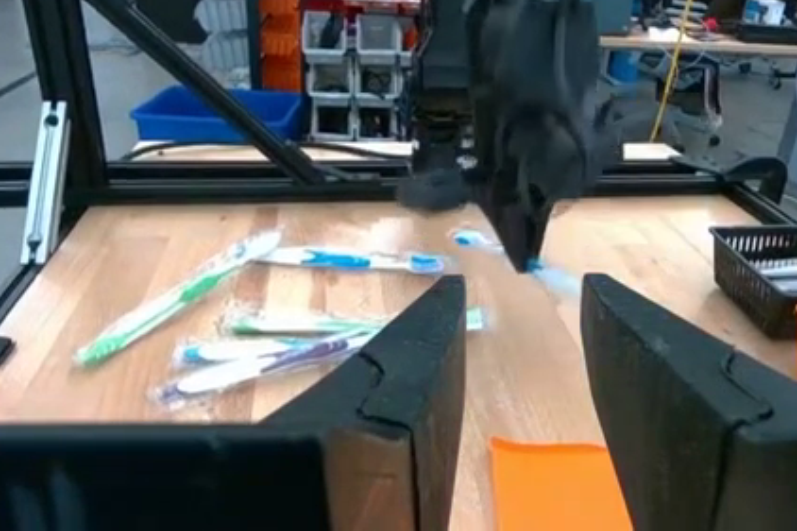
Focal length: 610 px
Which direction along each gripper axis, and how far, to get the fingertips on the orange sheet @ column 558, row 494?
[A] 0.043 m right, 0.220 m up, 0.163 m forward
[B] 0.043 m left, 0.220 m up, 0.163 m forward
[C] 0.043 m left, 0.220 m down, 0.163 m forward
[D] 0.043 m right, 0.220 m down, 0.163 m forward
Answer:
[D] 0.043 m right, 0.220 m down, 0.163 m forward
